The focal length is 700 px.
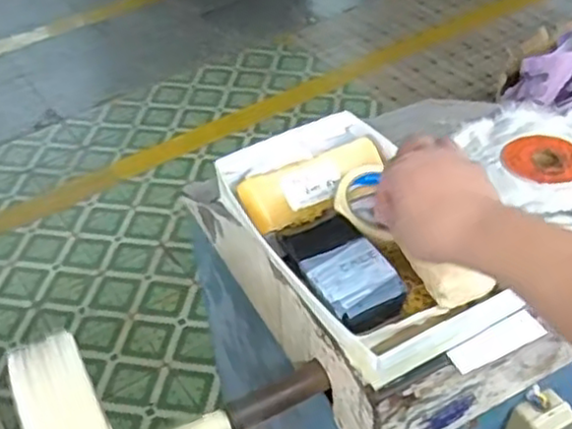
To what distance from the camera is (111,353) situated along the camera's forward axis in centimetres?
187.5

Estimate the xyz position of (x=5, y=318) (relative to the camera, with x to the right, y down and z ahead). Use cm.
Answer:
(-80.3, 29.8, 200.9)

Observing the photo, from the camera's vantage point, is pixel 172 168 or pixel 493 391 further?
pixel 172 168

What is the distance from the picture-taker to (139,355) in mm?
1889

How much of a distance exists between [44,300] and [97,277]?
16.4cm

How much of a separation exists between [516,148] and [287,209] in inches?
10.20

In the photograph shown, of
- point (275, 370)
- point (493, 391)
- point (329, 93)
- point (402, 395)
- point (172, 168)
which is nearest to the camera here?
point (402, 395)

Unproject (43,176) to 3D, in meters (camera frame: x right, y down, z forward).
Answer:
(-0.858, -0.133, 2.505)

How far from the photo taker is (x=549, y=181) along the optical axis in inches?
29.26

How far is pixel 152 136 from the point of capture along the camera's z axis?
8.582 ft

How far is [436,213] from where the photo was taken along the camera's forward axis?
546 mm

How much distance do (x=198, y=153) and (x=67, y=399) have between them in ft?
6.81

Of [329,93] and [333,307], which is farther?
[329,93]

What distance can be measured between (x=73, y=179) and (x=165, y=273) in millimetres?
598

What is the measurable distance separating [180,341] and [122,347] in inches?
6.20

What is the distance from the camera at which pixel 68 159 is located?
2.56 metres

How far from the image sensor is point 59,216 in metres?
2.33

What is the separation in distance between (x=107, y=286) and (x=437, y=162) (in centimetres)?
165.4

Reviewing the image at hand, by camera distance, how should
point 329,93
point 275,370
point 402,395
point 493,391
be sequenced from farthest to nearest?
point 329,93 → point 275,370 → point 493,391 → point 402,395

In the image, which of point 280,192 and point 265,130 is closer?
point 280,192

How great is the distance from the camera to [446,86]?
2854mm

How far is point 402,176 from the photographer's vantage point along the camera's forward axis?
0.60 metres

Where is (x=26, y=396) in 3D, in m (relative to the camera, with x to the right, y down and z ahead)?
(-0.211, 0.148, 0.568)
